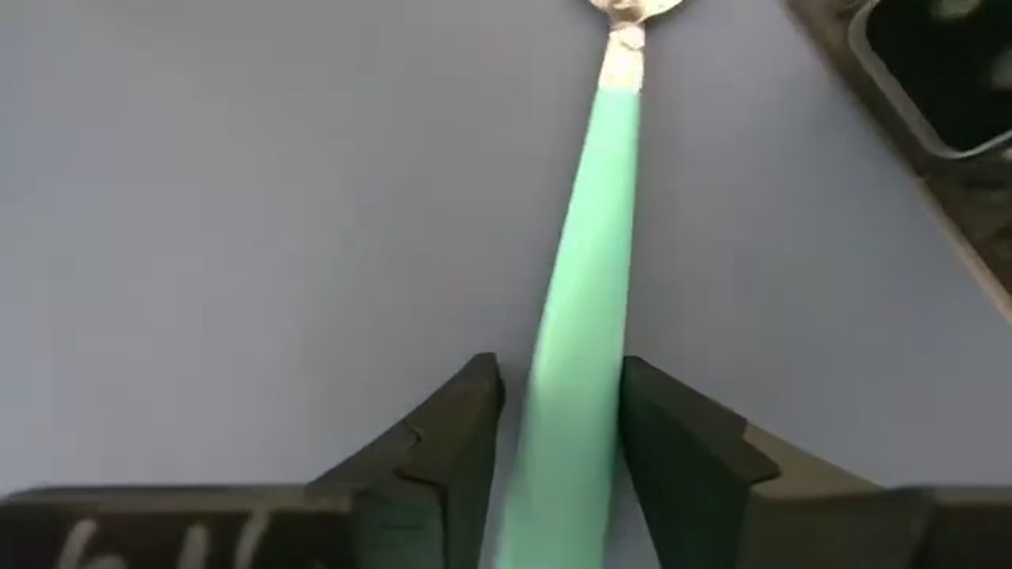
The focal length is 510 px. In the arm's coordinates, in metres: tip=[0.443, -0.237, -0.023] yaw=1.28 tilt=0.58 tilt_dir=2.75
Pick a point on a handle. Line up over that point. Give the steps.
Handle: at (573, 394)
Where the gripper would land: (557, 378)
Gap right in the image ≈ -0.001 m
Gap up in the image ≈ -0.003 m
Image right, in the arm's axes = (cos(yaw), sin(yaw)) = (cos(1.28), sin(1.28)) = (0.287, 0.958)
Image up, in the arm's axes = (-sin(yaw), cos(yaw)) = (-0.958, 0.287)
Move = gap right × image right + gap up × image up = -0.001 × (0.287, 0.958) + (-0.003) × (-0.958, 0.287) = (0.003, -0.002) m
Goal = tip + move = (0.443, -0.237) + (0.003, -0.002) = (0.446, -0.239) m
Distance to move = √(0.003² + (-0.002)²) = 0.004 m
Lined up before the move (within 0.02 m)? 0.004 < 0.02, so yes
